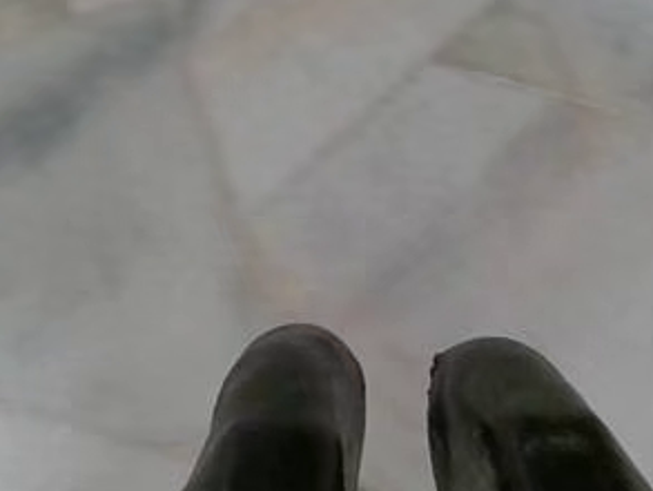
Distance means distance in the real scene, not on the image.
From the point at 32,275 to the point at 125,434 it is 5.6 inches.
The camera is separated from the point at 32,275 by 27.9 inches.
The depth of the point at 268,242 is 27.5 inches.
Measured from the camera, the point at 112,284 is 27.7 inches away.
